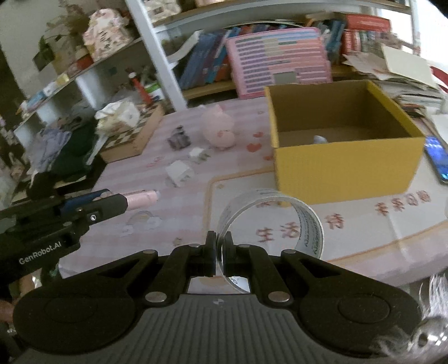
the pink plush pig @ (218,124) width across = 7 centimetres
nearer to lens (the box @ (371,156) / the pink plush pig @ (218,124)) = The box
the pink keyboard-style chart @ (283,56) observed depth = 53 centimetres
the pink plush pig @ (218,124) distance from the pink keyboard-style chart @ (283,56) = 35 centimetres
